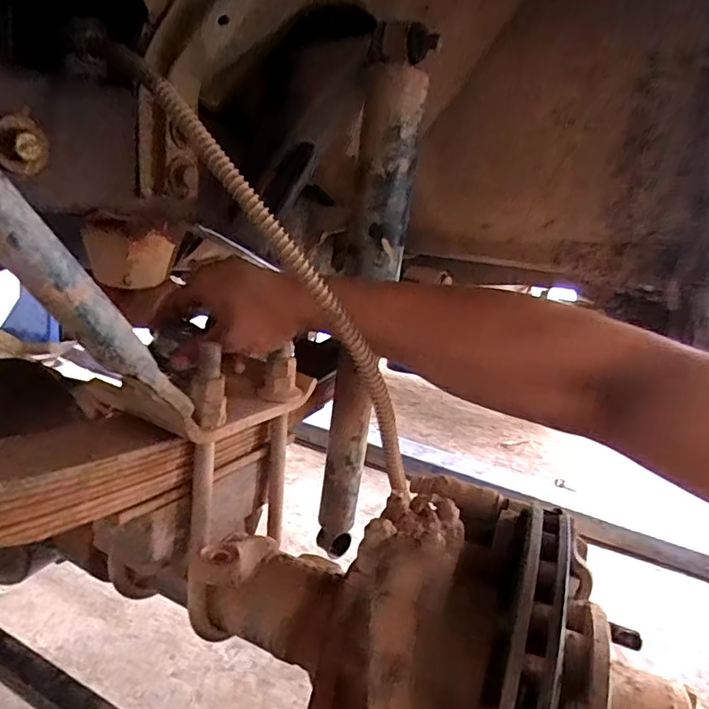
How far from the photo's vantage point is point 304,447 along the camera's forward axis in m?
1.838

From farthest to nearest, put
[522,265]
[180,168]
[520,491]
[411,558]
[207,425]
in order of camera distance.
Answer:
[520,491] > [522,265] > [180,168] > [207,425] > [411,558]

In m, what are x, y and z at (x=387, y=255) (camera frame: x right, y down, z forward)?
(0.031, -0.093, 0.504)

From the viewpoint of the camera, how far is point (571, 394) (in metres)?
0.349

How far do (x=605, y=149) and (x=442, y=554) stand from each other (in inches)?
22.41

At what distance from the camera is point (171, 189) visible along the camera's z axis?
0.457 m

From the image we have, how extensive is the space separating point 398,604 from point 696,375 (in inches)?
8.57

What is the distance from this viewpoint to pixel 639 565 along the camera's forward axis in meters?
1.452

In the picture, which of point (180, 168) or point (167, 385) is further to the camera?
point (180, 168)

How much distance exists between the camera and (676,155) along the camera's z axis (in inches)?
25.86

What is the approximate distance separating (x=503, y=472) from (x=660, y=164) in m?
1.278

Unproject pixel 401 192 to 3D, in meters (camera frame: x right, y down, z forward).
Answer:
(0.043, -0.149, 0.492)

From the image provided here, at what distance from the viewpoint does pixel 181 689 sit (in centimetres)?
91.0

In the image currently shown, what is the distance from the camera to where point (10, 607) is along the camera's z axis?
1020 mm

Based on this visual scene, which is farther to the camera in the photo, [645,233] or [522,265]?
[522,265]

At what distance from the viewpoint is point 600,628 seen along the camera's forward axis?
0.356 m

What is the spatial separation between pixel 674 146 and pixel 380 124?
0.391 meters

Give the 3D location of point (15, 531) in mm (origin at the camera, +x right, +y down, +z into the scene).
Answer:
(-188, 98, 297)

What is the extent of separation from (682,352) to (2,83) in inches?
18.06

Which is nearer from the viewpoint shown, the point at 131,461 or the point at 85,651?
the point at 131,461

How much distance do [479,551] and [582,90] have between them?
1.796 feet

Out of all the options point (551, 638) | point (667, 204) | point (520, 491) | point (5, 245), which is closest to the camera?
point (5, 245)

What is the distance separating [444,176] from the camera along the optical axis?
0.781m
